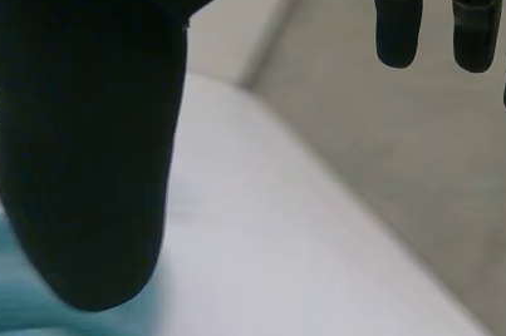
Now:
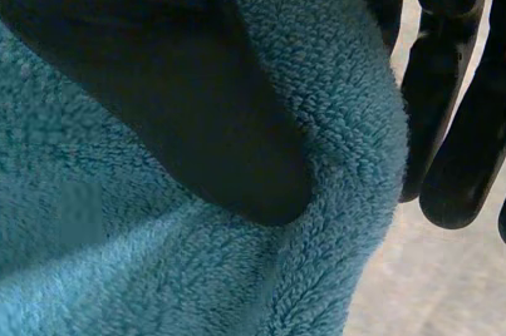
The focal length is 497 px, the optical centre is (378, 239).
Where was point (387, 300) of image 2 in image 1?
[450, 201]
